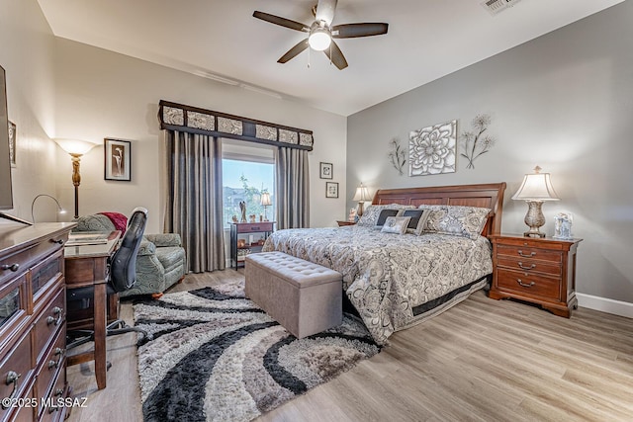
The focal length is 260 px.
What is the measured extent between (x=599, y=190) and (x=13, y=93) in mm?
5502

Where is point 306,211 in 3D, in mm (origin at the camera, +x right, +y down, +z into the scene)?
(-208, 20, 5238)

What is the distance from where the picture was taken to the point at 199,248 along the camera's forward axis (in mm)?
4039

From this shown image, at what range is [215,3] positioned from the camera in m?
2.61

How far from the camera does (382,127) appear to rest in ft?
16.8

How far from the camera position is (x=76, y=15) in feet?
9.25

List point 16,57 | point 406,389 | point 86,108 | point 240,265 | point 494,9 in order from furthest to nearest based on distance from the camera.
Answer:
point 240,265 → point 86,108 → point 494,9 → point 16,57 → point 406,389

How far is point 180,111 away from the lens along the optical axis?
12.6 feet

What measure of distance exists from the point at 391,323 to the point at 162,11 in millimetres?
3780

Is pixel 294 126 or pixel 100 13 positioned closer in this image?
pixel 100 13

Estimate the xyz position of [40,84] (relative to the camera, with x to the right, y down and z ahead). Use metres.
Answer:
(-2.84, -1.30, 2.69)

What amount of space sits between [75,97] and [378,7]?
3782 mm

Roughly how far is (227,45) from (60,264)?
310cm

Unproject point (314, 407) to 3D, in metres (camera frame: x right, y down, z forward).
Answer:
(-0.01, 1.09, 1.45)

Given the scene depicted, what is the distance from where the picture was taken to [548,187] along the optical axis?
287 centimetres

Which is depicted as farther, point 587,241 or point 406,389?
point 587,241

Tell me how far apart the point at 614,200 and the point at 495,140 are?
1.37 m

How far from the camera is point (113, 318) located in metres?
2.38

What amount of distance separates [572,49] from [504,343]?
10.8 feet

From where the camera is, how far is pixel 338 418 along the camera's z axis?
138cm

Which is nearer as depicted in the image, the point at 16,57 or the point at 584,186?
the point at 16,57

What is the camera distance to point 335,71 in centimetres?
394

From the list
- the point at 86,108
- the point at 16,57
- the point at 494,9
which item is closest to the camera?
the point at 16,57
